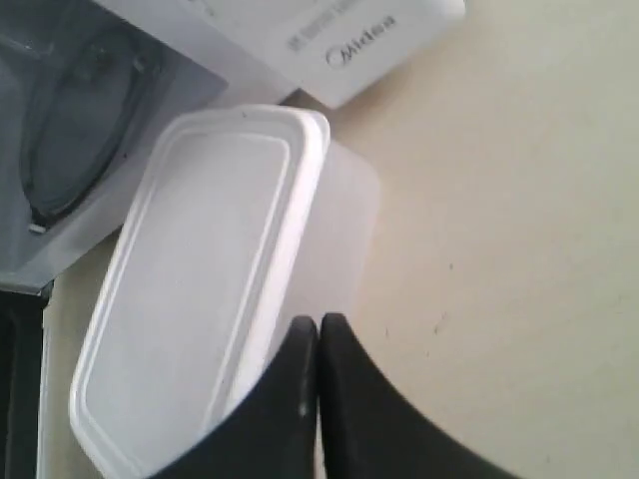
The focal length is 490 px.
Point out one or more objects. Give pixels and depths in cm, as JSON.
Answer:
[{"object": "Midea logo", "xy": [349, 40], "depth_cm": 22.0}, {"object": "container", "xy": [190, 288], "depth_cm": 22.4}]

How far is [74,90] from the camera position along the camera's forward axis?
420 mm

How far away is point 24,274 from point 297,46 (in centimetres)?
33.4

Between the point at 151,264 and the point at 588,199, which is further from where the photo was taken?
the point at 151,264

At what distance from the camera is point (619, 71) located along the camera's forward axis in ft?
0.629

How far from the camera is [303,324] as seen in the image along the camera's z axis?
0.356ft

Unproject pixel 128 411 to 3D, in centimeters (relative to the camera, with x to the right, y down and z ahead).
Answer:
(-8.7, 8.8, 22.7)

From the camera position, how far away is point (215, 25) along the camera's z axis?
203 mm

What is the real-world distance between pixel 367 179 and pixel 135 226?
132mm

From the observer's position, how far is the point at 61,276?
18.55 inches

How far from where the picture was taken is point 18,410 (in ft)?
1.247

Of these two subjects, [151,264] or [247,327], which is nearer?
[247,327]

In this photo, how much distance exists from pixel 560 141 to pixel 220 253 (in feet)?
0.487

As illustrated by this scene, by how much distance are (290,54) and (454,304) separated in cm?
13.1

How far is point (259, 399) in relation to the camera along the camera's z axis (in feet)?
0.261

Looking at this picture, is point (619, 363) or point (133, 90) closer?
point (619, 363)

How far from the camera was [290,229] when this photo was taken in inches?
7.63

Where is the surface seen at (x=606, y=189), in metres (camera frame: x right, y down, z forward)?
(0.105, -0.011, 0.181)
